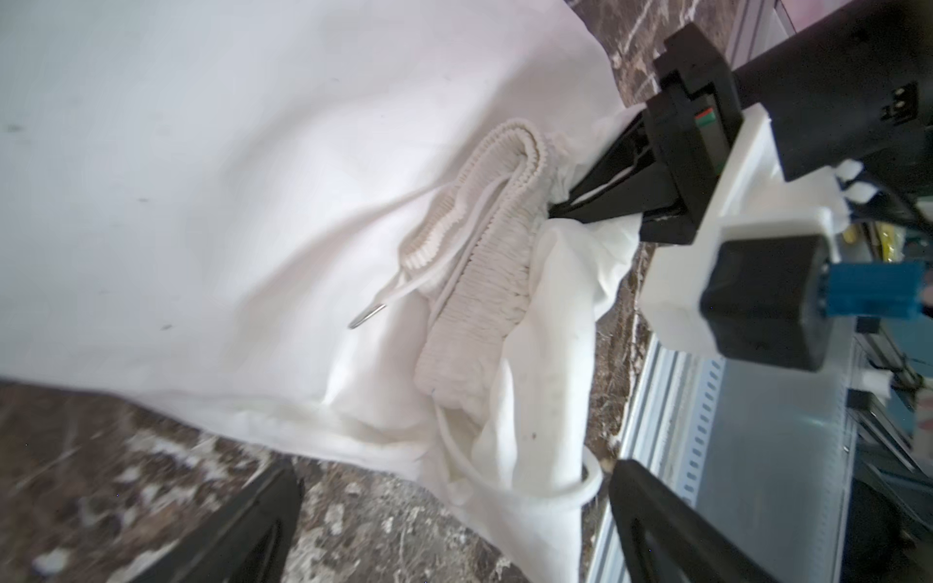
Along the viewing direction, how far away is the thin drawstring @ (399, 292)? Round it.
The depth is 18 cm.
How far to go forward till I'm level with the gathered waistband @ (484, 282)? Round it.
10 cm more.
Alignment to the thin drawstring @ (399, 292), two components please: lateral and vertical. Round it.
Correction is 3 cm to the left and 1 cm up.
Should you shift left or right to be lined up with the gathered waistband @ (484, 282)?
From what I can see, right.
